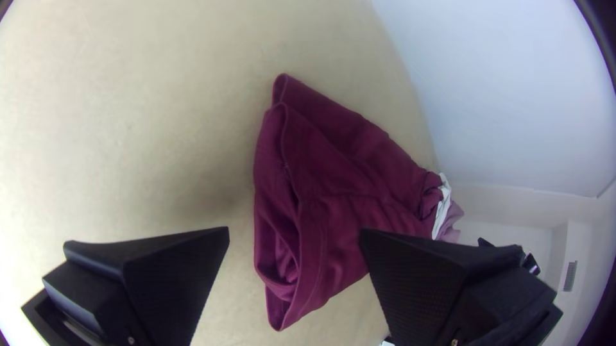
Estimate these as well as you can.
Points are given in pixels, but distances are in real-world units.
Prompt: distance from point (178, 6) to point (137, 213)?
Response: Somewhere around 126 millimetres.

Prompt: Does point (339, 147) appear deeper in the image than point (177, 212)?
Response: yes

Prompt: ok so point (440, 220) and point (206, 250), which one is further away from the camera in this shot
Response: It's point (440, 220).

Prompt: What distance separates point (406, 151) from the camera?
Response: About 383 millimetres from the camera.

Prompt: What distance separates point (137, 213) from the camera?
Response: Estimated at 96 millimetres.

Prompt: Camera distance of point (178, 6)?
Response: It's about 92 millimetres away.

